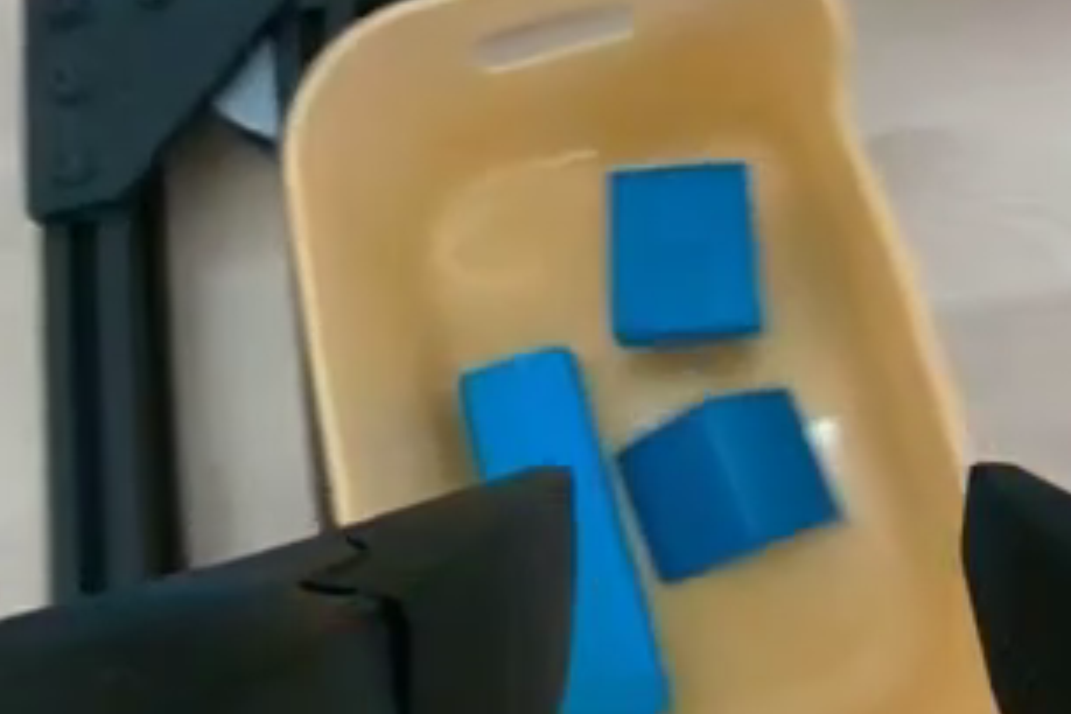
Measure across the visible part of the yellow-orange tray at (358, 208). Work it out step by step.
Physical size ≈ 11.1 cm
Edge pixels: (330, 510), (930, 333)
Size in the image = √((930 − 330)² + (510 − 333)²) = 626 px
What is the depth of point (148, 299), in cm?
25.2
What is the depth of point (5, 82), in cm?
28.1
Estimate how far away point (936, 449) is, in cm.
21.4
